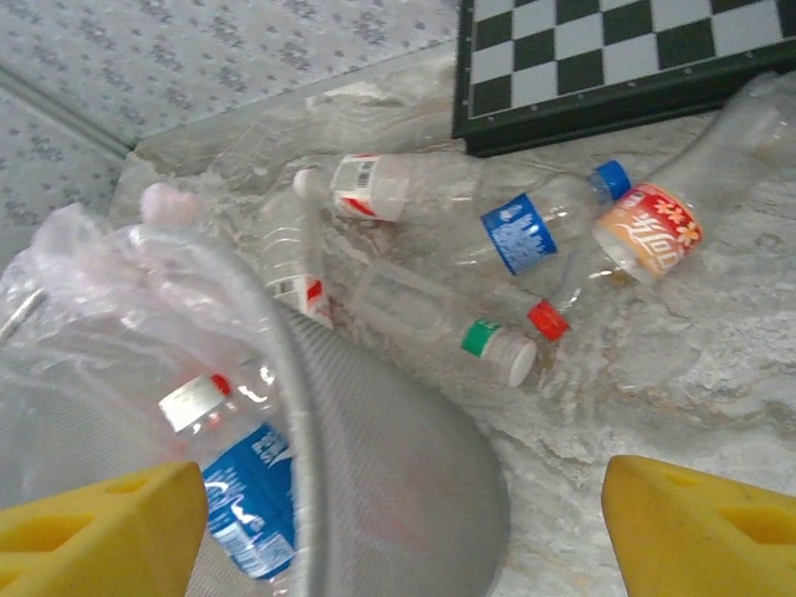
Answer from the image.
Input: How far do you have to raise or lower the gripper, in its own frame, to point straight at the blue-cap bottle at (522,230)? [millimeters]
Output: down: 41 millimeters
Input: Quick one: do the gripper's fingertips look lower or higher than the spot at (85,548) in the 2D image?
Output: higher
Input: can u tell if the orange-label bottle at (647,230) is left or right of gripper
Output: right
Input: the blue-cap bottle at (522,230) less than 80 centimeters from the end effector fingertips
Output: yes
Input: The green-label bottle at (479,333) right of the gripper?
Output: yes
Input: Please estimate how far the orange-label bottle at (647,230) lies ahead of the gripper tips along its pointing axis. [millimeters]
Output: 250 millimeters
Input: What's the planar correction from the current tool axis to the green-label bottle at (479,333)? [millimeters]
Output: right: 62 millimeters, down: 114 millimeters
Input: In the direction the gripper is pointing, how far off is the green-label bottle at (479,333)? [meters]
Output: 0.261 meters
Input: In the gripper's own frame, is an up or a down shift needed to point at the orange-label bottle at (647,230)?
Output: down
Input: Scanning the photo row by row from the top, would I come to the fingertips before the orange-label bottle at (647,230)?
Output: no
